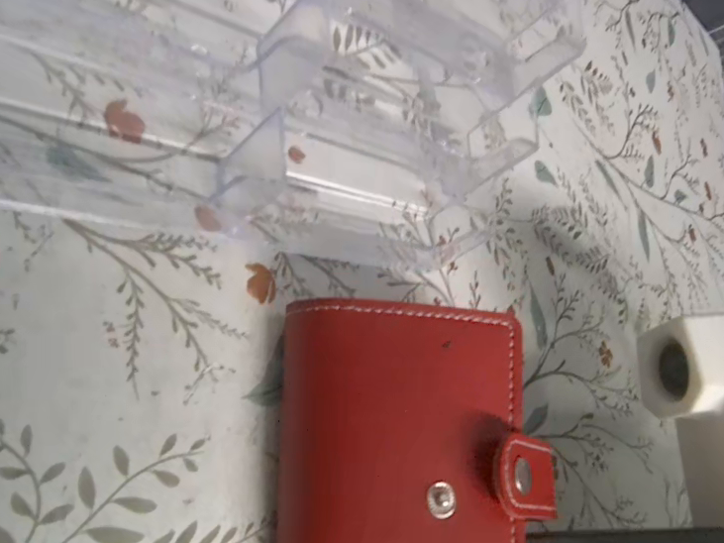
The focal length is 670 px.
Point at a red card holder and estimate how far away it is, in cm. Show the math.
Position in the image: (417, 483)
Endpoints: (277, 510), (526, 522)
Size in pixels = sqrt((526 - 277)^2 + (522 - 510)^2) = 249 px
Real size ≈ 6.8 cm
Distance from the camera = focal length * real size / size in pixels = 670 * 6.8 / 249 = 18.3 cm
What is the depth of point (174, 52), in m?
0.19
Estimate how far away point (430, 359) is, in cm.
19.0
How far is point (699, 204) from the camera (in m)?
0.54
